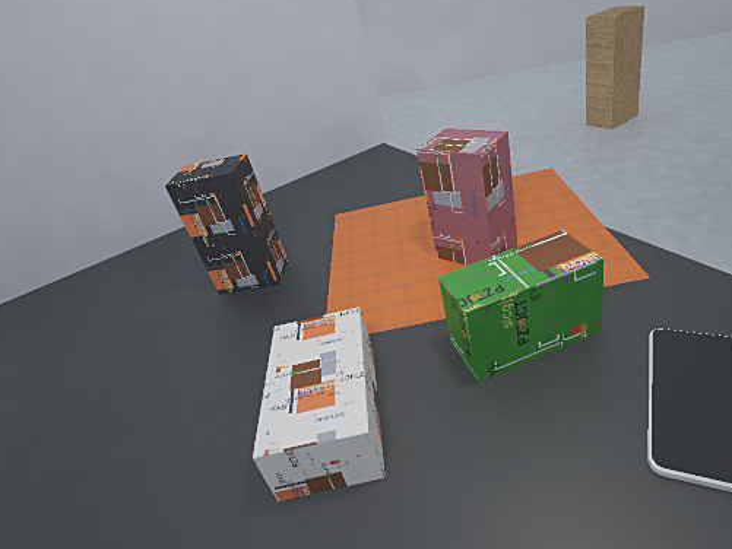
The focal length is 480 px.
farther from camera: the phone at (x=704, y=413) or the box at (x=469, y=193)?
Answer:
the box
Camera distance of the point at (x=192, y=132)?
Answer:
around 88.4 cm
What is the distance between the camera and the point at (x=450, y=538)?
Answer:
around 36.0 cm
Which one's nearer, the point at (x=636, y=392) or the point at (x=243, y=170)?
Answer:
the point at (x=636, y=392)
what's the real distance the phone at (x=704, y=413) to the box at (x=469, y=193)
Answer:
around 30.8 cm
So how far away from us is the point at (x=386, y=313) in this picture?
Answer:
around 58.6 cm
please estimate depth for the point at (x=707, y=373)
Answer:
around 40.3 cm
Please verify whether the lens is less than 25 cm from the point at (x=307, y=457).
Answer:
no
